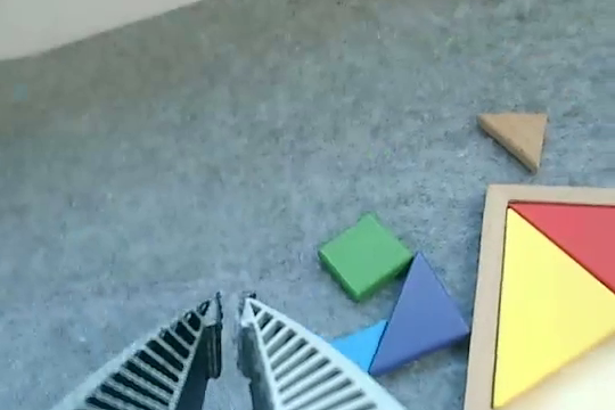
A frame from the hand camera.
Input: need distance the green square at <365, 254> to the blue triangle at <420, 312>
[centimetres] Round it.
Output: 4
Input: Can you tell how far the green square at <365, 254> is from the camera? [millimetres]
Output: 253
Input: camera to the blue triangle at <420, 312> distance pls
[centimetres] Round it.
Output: 23
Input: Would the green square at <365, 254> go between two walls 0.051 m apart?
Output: yep
